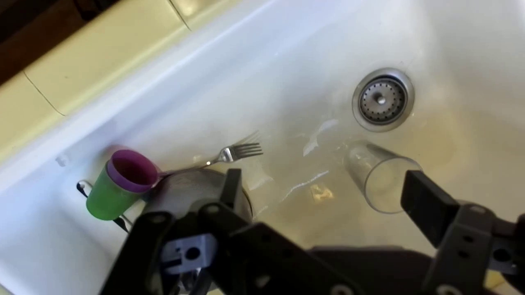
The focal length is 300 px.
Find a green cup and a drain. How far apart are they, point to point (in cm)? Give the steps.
Green cup: at (110, 200), depth ≈ 45.6 cm
Drain: at (383, 93), depth ≈ 52.0 cm
Difference across the image ≈ 47.2 cm
Depth difference = 52.0 - 45.6 = 6.4 cm
Distance = sqrt(difference across the image^2 + depth difference^2) = sqrt(47.2^2 + 6.4^2) = 47.6 cm
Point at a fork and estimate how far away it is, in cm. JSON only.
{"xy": [236, 152], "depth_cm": 51.8}
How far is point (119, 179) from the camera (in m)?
0.437
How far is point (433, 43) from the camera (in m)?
0.486
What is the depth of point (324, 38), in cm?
47.5
